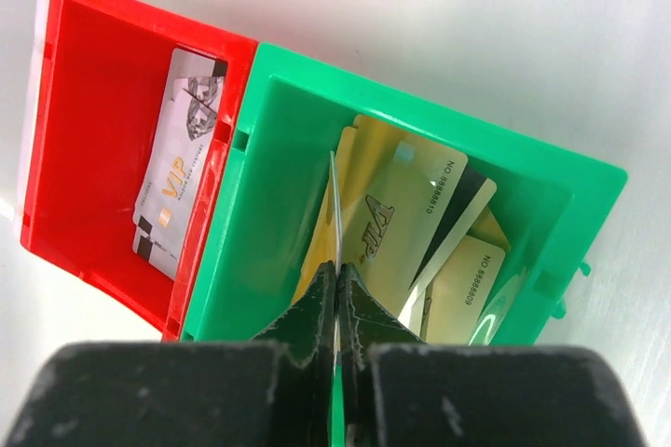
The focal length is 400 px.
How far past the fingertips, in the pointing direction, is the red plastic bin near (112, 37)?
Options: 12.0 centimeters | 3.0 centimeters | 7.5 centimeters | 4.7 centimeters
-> 12.0 centimeters
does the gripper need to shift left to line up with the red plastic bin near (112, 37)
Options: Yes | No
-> Yes
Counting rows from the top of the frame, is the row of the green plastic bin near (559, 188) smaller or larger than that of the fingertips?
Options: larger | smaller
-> smaller
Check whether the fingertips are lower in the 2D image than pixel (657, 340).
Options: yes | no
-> no
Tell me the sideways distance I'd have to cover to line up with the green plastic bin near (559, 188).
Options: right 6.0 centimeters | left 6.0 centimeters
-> right 6.0 centimeters
